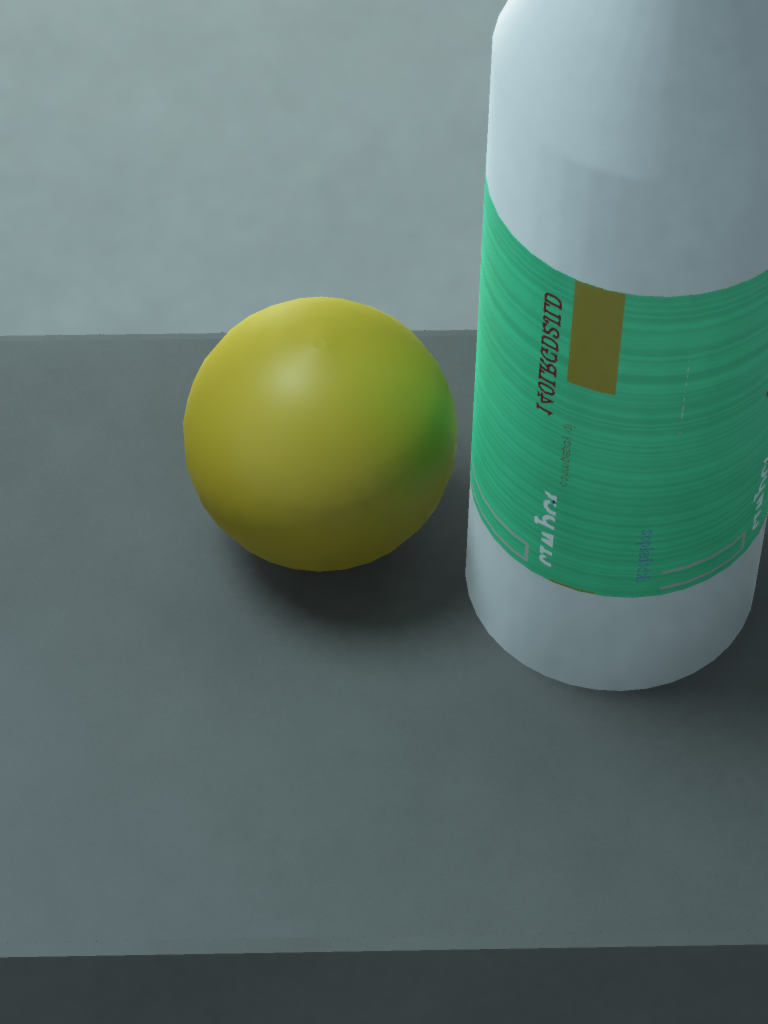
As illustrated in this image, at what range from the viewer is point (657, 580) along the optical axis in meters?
0.781

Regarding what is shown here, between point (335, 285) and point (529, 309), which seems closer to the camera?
point (529, 309)

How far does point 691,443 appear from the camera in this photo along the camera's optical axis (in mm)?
741

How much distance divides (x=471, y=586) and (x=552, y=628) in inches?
1.37

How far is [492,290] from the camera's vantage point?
0.734 m

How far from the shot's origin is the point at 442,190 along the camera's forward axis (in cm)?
165.2

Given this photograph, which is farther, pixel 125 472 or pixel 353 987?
pixel 125 472

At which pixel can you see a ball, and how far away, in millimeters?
(320, 434), 787 millimeters

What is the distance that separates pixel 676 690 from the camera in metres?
0.817

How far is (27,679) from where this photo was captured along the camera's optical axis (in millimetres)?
817

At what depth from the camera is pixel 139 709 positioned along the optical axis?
0.811m

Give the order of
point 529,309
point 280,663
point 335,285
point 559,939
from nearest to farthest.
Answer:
point 529,309
point 559,939
point 280,663
point 335,285

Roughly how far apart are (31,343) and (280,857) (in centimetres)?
18.1

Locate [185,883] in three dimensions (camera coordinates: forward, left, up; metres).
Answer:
(0.780, 0.048, -0.090)

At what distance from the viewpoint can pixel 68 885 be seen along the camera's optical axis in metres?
0.779

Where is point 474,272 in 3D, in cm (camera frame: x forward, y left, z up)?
(170.6, -4.8, 12.8)

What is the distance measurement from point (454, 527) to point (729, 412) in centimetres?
13.0

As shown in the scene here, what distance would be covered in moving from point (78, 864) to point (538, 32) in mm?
242
